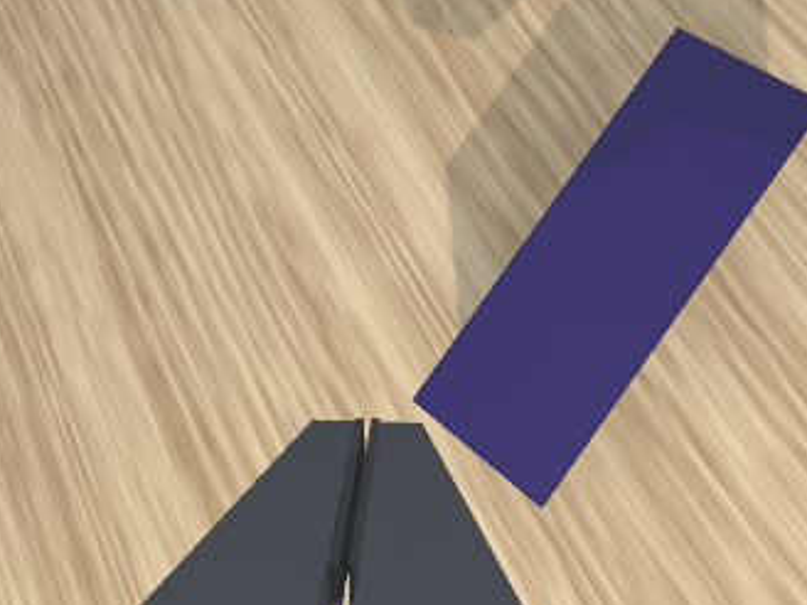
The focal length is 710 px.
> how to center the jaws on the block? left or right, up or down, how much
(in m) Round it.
Adjust 0.05 meters to the right and 0.01 meters up.
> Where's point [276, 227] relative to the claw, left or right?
Easy: left.
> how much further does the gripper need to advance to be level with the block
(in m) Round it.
0.04 meters.
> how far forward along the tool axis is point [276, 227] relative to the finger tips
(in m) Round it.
0.12 meters from the fingertips.
